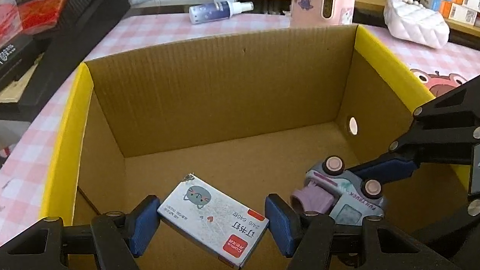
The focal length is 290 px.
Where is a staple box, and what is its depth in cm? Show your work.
Location: (214, 219)
Opposite edges: (171, 191), (256, 247)
Size in pixels = sqrt((256 - 171)**2 + (247 - 191)**2) = 102 px
Real size ~ 5.1 cm
Depth = focal length * real size / size in pixels = 290 * 5.1 / 102 = 14.5 cm
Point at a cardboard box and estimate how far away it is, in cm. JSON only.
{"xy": [221, 93], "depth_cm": 24.6}
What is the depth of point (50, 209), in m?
0.117
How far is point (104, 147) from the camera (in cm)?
22.1
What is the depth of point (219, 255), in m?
0.126
